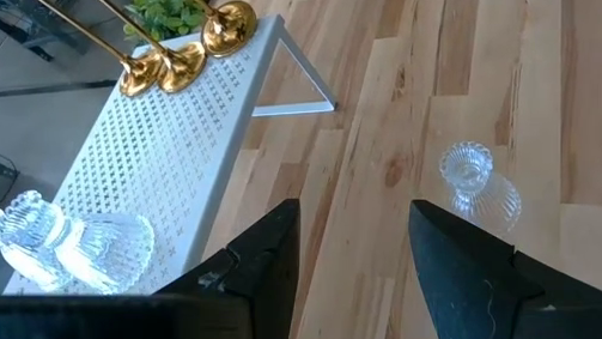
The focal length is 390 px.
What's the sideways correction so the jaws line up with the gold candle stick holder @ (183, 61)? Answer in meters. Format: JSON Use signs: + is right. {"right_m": -0.16}
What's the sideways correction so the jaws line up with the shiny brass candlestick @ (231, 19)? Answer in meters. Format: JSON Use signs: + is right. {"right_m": -0.10}
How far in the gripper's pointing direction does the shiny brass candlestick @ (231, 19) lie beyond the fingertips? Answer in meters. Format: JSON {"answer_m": 0.32}
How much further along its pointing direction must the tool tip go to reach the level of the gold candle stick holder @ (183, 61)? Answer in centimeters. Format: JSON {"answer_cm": 33}
